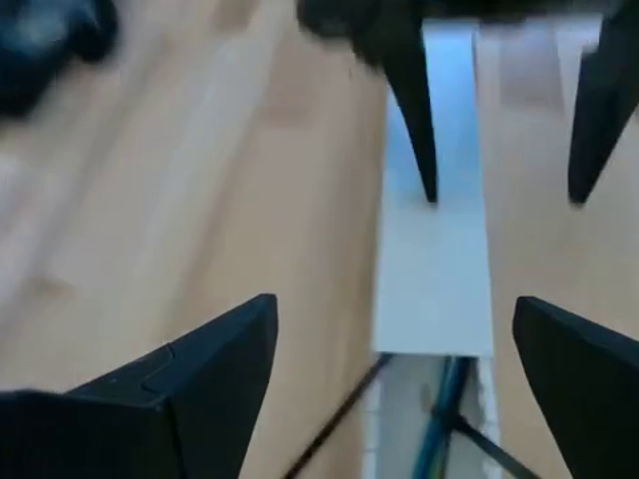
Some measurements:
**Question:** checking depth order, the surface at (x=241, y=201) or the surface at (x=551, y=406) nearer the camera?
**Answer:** The surface at (x=551, y=406).

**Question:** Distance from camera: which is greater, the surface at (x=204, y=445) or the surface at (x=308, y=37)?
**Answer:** The surface at (x=308, y=37).

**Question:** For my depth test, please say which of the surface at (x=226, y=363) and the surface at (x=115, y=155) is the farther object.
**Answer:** The surface at (x=115, y=155).

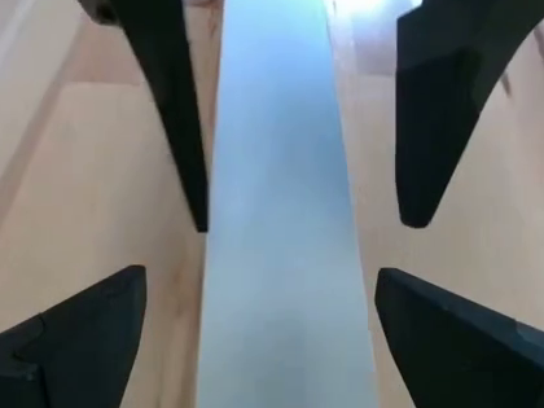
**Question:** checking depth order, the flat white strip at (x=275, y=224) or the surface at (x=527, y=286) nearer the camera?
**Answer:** The flat white strip at (x=275, y=224).

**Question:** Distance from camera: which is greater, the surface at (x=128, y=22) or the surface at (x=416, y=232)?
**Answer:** The surface at (x=416, y=232).

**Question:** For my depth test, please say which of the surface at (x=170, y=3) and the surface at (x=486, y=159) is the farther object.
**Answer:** The surface at (x=486, y=159).

